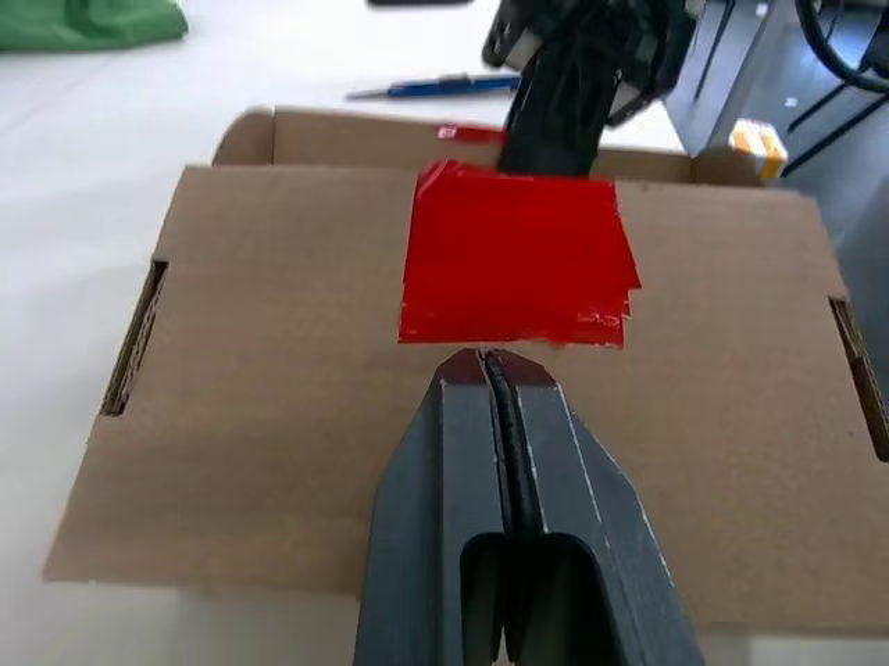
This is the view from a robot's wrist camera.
### What's the range from the camera to the red tape at (518,258)?
123 millimetres

### What's the range from the camera to the blue cutter at (432,86)?
369 millimetres

### How much jaw opening does the red tape at (518,258) require?
52 millimetres

